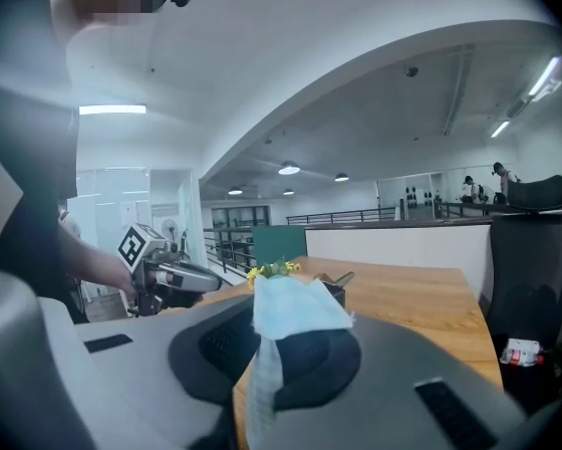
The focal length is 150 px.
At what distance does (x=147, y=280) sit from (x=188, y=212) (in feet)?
11.930

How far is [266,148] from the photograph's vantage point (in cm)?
382.3

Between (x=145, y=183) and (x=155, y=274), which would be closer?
(x=155, y=274)

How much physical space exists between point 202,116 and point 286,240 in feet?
9.657

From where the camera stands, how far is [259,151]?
3912 millimetres

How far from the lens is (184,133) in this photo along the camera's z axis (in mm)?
2593

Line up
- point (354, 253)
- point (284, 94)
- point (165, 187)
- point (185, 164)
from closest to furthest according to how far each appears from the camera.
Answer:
point (354, 253), point (284, 94), point (185, 164), point (165, 187)

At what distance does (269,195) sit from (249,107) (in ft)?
13.171

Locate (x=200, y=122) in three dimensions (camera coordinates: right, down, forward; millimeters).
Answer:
(-1617, -2089, 2443)

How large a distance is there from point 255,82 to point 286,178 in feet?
12.871

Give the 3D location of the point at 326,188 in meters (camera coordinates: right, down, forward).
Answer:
(1.719, -1.361, 5.473)

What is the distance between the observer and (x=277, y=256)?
138.7cm

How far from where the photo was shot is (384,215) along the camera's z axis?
488.8 cm

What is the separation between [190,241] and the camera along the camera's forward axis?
3.359 meters

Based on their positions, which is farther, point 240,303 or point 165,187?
point 165,187

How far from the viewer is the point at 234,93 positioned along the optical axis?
68.64 inches

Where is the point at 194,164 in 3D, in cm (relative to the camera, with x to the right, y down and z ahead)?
(-190.4, -133.7, 287.8)

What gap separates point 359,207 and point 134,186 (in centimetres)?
657.3

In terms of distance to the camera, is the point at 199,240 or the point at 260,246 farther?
the point at 199,240

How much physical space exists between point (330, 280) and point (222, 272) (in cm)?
278.1

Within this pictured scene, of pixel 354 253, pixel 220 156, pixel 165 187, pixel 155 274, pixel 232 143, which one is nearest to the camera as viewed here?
pixel 155 274

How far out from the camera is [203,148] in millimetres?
2780

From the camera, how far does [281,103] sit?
1.195 meters
